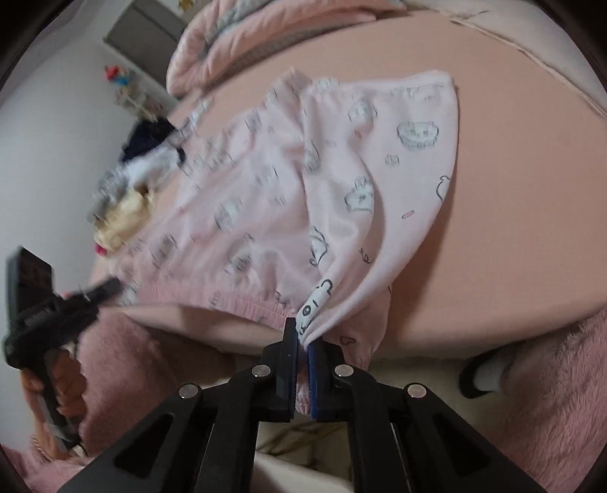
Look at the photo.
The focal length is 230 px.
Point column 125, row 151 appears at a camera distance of 45.8 centimeters.
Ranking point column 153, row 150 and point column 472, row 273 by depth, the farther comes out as point column 153, row 150.
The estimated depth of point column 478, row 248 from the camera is 13.2 centimeters.
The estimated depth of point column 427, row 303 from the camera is 14.1 centimeters.
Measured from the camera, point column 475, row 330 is 11.9 centimeters away.
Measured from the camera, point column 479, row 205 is 14.0 centimeters away.
